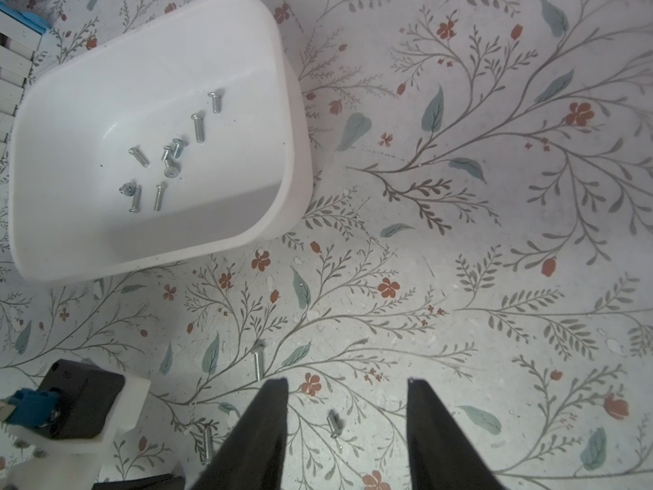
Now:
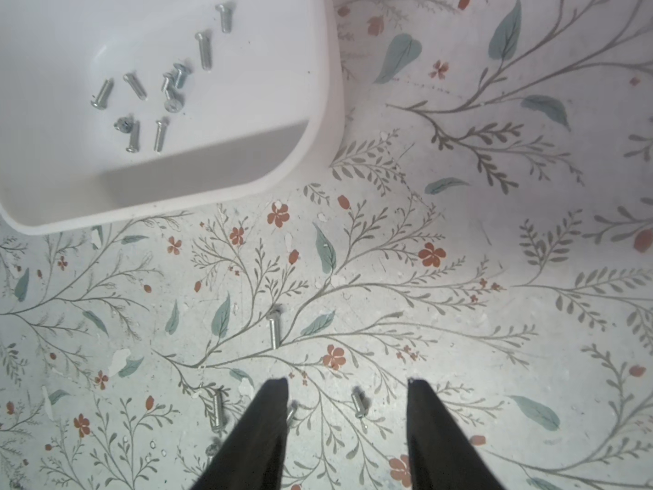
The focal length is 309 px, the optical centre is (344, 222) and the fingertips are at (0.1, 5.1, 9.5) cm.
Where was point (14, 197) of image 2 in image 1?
[30, 255]
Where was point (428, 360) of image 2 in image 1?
[391, 380]
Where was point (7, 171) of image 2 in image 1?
[26, 233]
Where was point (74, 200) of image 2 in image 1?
[84, 254]
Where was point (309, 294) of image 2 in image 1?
[288, 328]
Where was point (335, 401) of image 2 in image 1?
[313, 425]
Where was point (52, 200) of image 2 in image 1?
[63, 256]
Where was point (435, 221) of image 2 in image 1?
[390, 259]
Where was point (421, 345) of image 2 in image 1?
[384, 367]
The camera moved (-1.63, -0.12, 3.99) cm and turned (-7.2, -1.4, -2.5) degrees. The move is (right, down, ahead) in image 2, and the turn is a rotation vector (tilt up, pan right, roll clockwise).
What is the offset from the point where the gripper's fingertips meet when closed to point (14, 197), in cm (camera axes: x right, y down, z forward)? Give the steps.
In image 1: (30, 255)
Lens distortion: small
Corrected for the turn = (30, 255) rotated by (7.2, 1.4, 2.5) degrees = (46, 203)
Shift in x = 46 - 14 = 32 px
Pixels from centre = 46 - 344 = -298 px
Depth = (focal length × move right - pixels from centre × move ahead) / shift = (309 × (-1.63) - (-298) × 3.99) / 32 = (-503.67 - (-1189.02)) / 32 = 685.35 / 32 = 21.4 cm
Right of the camera ≈ -23.0 cm
Down from the camera ≈ -1.6 cm
From the fingertips = (right, down, depth) - fingertips = (-23.0, -1.6, 21.4) - (0.1, 5.1, 9.5) = (-23.1, -6.7, 11.9) cm
Between the fingers? no
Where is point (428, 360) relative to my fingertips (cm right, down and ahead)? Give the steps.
In image 1: (391, 380)
Lens distortion: small
Corrected for the turn = (391, 380) rotated by (7.2, 1.4, 2.5) degrees = (390, 336)
Shift in x = 390 - 428 = -38 px
Pixels from centre = 390 - 344 = 46 px
Depth = (focal length × move right - pixels from centre × move ahead) / shift = (309 × (-1.63) - 46 × 3.99) / (-38) = (-503.67 - 183.54) / (-38) = -687.21 / (-38) = 18.1 cm
Right of the camera ≈ 4.9 cm
Down from the camera ≈ 7.5 cm
From the fingertips = (right, down, depth) - fingertips = (4.9, 7.5, 18.1) - (0.1, 5.1, 9.5) = (4.8, 2.4, 8.6) cm
Between the fingers? no
